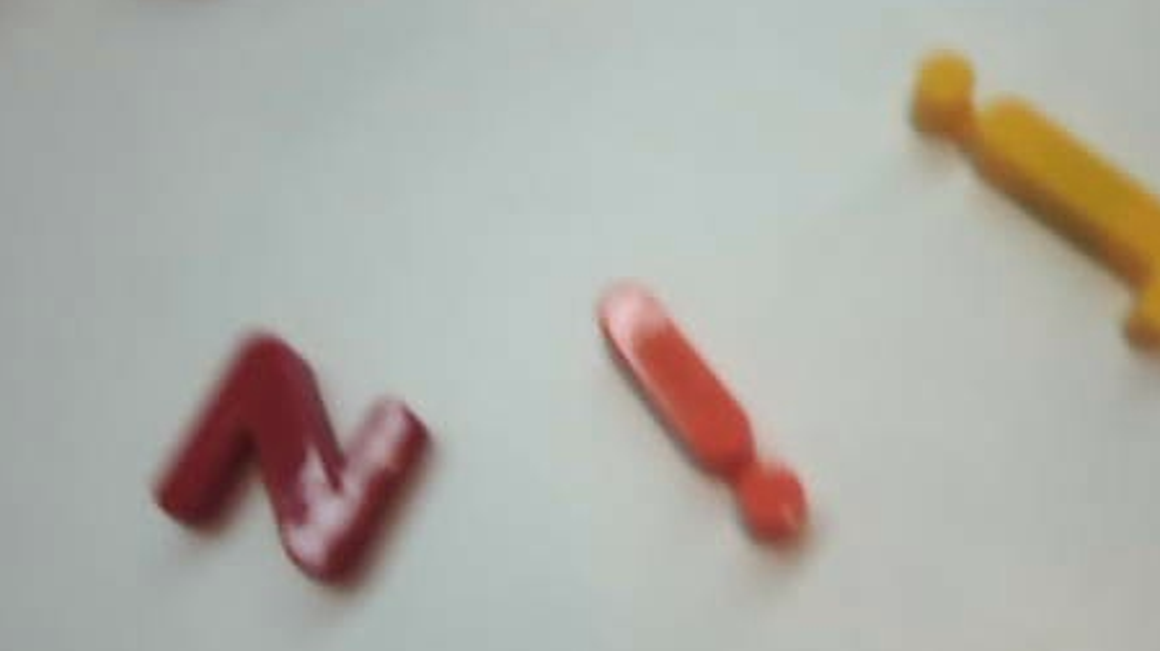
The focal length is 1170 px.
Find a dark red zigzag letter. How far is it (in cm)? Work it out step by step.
Position in the image: (264, 412)
Edge pixels: (201, 415), (386, 513)
Span in pixels = sqrt((386 - 201)**2 + (513 - 415)**2) = 209 px
True span ~ 2.3 cm
Distance from the camera = focal length * true span / span in pixels = 1170 * 2.3 / 209 = 12.9 cm
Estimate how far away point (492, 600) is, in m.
0.124
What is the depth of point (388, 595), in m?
0.125
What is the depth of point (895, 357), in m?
0.130
